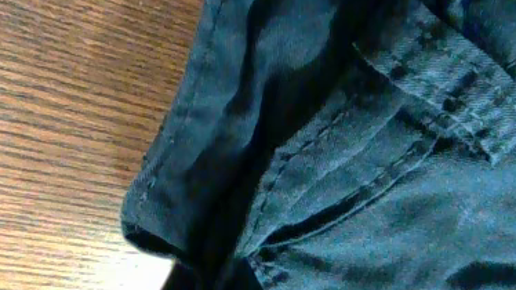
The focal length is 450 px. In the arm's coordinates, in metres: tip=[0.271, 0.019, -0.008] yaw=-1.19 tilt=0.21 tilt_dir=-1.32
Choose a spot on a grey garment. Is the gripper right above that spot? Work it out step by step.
Grey garment: pixel (403, 152)
Going straight down, the gripper lands at: (208, 258)
Offset right in the image ≈ 0.042 m
Offset up in the image ≈ 0.023 m
Image right, in the arm's axes = (cos(yaw), sin(yaw)) = (cos(-1.19), sin(-1.19)) = (0.372, -0.928)
Image up, in the arm's axes = (-sin(yaw), cos(yaw)) = (0.928, 0.372)
Move = offset right × image right + offset up × image up = 0.042 × (0.372, -0.928) + 0.023 × (0.928, 0.372) = (0.037, -0.030) m
New position = tip + move = (0.271, 0.019) + (0.037, -0.030) = (0.308, -0.011) m
Distance to move = √(0.037² + (-0.030)²) = 0.048 m
Lined up (within 0.02 m)? 0.048 ≥ 0.02, so no
